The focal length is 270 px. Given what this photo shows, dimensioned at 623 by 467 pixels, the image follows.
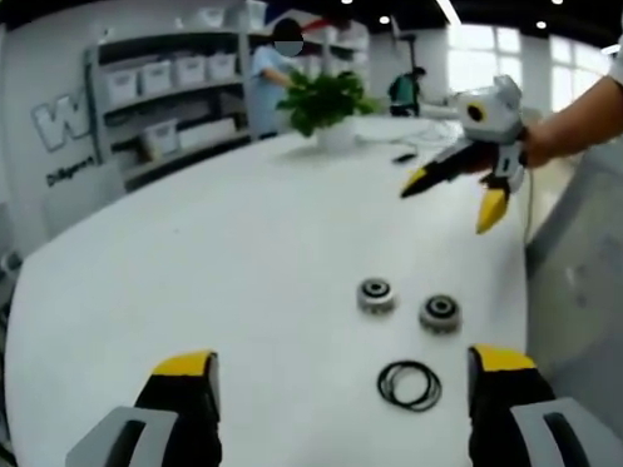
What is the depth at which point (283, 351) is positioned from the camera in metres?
0.234

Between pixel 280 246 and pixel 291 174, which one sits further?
pixel 291 174

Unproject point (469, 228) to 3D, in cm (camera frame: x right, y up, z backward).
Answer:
(25.1, 0.7, -37.2)

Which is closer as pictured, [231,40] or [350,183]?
[350,183]

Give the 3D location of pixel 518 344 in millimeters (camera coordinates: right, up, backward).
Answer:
(194, -110, -181)

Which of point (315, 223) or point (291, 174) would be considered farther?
point (291, 174)

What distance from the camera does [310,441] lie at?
0.153 meters

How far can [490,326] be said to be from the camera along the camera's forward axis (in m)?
0.211

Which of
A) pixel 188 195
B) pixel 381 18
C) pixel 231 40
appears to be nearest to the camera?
pixel 188 195

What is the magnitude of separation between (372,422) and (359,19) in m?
5.437

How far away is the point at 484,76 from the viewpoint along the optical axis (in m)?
3.262

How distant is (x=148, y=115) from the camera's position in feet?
6.883

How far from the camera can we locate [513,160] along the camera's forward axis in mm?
225

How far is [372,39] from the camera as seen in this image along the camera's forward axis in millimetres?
4040

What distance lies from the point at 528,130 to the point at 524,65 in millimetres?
4885

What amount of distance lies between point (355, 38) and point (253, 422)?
4.922m

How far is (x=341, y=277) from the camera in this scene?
31.9 centimetres

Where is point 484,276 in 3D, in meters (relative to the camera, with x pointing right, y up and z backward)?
(0.210, -0.054, -0.274)

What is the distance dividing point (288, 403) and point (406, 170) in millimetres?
620

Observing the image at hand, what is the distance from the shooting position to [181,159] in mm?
2459

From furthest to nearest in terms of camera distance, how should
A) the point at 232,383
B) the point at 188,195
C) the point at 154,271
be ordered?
the point at 188,195 → the point at 154,271 → the point at 232,383

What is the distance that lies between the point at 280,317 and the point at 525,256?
0.368 metres

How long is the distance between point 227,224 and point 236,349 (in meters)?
0.301
